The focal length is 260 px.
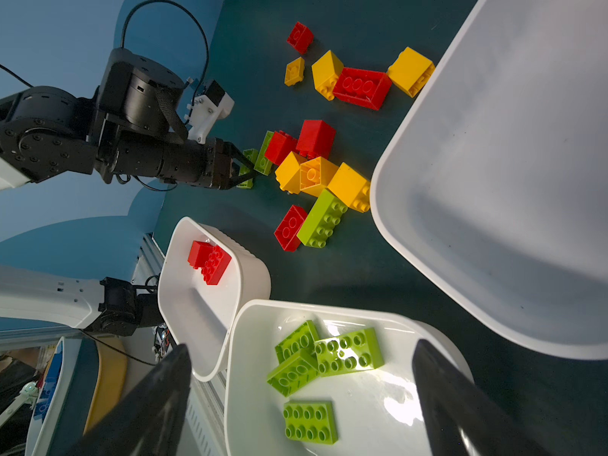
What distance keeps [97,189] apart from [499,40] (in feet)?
2.77

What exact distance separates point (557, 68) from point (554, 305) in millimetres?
163

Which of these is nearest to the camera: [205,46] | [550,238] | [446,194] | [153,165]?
[550,238]

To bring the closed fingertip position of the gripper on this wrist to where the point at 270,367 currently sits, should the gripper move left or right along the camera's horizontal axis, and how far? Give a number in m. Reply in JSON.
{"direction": "left", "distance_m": 0.038}

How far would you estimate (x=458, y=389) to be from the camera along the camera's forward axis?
2.90 inches

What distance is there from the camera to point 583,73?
0.593ft

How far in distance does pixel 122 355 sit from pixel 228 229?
1.668 ft

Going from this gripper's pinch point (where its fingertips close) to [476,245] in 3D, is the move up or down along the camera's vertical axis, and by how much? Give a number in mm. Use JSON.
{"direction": "up", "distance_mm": 31}

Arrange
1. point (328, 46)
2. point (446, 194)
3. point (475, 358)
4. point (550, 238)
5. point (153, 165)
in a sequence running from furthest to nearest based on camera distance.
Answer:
point (328, 46) > point (153, 165) > point (446, 194) > point (475, 358) > point (550, 238)

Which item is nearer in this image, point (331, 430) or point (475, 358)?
point (475, 358)

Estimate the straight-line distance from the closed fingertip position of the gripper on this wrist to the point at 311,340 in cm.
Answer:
20.4

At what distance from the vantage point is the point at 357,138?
12.00 inches

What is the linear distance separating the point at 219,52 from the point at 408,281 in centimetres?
67.0

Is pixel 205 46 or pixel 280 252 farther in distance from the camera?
pixel 205 46

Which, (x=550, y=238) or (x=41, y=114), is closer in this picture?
(x=550, y=238)

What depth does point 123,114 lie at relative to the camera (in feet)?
0.83

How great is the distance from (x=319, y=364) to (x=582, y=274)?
21.8cm

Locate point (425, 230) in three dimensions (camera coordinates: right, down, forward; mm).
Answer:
(109, 1, 235)

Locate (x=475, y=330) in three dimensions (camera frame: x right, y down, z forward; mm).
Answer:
(133, 73, 209)

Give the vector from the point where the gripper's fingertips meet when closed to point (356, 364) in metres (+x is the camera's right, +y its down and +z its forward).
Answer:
(0.053, 0.075, 0.153)

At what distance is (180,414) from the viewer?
9.1 cm

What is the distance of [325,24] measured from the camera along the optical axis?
1.213ft

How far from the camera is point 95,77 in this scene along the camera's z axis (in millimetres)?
575

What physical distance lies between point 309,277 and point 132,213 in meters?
0.66

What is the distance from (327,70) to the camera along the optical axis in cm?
31.3

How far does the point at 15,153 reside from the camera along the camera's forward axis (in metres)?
0.23

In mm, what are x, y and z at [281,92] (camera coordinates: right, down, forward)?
(-38, -214, 417)
